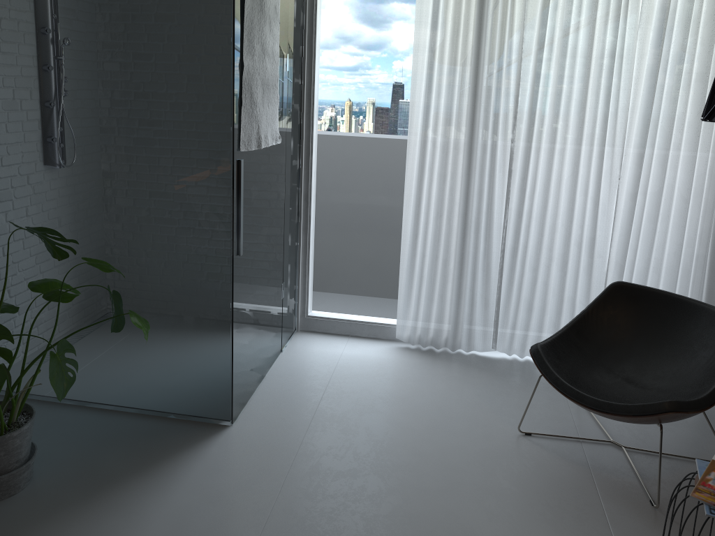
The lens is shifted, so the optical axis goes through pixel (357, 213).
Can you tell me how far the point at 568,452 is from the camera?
285 cm

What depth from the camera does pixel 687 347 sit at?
2900mm

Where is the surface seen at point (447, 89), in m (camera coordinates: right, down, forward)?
(0.52, -0.71, 3.57)

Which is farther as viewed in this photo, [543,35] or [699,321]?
[543,35]

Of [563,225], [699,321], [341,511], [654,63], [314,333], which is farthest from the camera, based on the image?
[314,333]

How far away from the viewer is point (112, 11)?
8.68 ft

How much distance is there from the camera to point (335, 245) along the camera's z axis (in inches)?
158

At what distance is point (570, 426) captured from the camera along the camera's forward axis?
3.08m

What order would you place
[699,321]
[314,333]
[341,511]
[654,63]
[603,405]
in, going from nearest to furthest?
[341,511] → [603,405] → [699,321] → [654,63] → [314,333]

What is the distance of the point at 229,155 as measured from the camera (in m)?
2.69

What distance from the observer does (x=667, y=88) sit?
3.42m

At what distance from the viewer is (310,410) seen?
10.2 feet

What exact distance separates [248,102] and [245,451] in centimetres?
157

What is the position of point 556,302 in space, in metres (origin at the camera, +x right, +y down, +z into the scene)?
(1.20, 0.54, 3.71)

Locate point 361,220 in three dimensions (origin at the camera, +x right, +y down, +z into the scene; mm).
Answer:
(25, 51, 3949)

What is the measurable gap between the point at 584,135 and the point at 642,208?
1.73 ft

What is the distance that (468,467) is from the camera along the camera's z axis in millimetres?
2708

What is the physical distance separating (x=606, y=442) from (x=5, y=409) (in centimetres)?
264

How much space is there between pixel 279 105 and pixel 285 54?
0.29 meters

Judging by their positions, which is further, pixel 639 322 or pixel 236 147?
pixel 639 322

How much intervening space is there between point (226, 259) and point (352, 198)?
1.31 m

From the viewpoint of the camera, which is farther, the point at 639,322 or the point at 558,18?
the point at 558,18

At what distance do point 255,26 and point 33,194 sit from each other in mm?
1296
